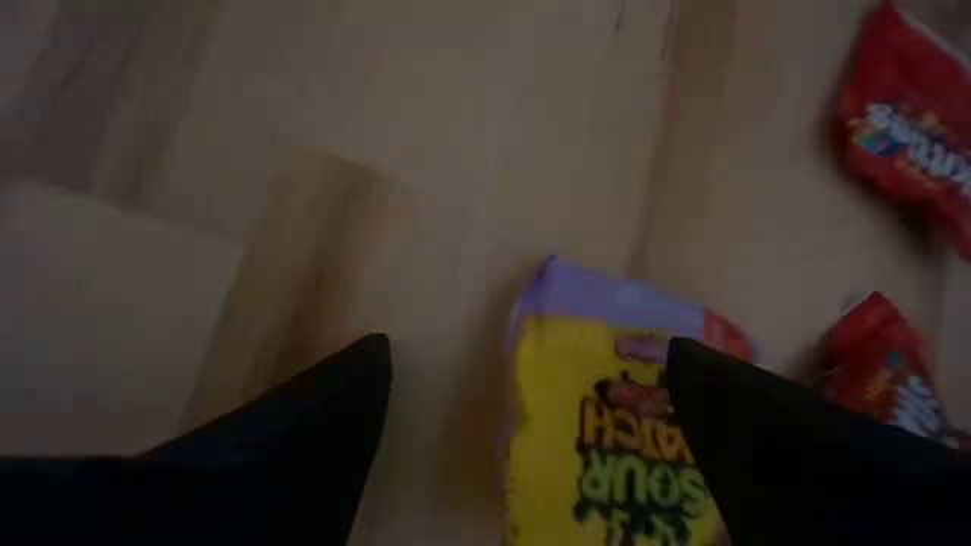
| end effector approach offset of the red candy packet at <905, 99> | 3.6 in |
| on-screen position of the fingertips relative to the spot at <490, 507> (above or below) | Above |
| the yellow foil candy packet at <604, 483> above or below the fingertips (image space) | Below |
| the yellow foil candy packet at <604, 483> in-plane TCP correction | 0.6 in right, 0.8 in down |
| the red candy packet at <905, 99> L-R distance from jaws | 5.5 in right |
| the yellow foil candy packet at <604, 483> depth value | 4.1 in |
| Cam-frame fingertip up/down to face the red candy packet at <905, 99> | Up |
